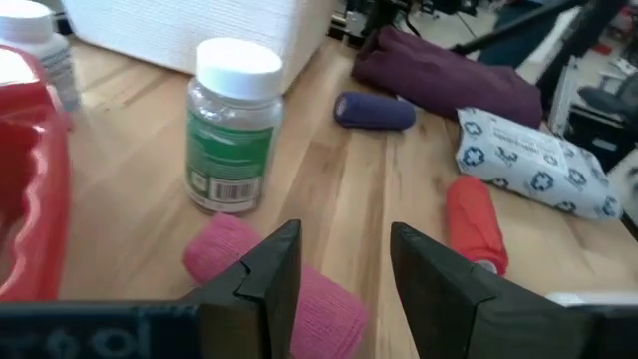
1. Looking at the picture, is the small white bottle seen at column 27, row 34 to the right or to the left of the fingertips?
left
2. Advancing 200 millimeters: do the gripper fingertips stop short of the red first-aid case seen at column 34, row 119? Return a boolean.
false
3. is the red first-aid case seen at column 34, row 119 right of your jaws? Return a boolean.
false
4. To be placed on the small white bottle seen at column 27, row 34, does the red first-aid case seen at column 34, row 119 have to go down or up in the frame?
up
